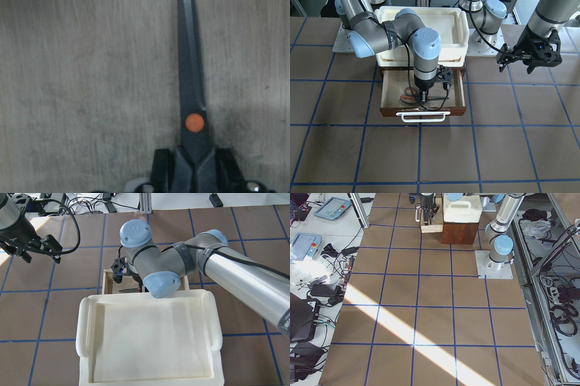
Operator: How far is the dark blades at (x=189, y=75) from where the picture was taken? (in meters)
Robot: 0.140
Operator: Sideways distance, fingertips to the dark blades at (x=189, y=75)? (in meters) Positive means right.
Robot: -0.003
